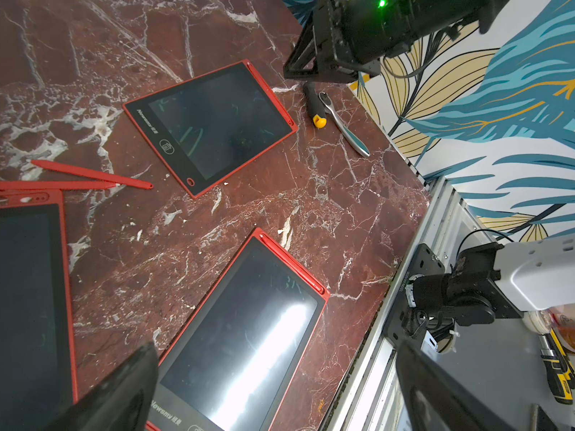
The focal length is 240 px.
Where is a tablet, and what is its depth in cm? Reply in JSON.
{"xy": [208, 123], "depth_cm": 35.1}
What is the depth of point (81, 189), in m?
0.264
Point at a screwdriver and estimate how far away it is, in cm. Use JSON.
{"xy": [561, 391], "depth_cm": 49.7}
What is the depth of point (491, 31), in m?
0.403
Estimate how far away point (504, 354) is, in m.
0.486
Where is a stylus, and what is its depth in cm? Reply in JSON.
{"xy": [55, 166], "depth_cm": 25.6}
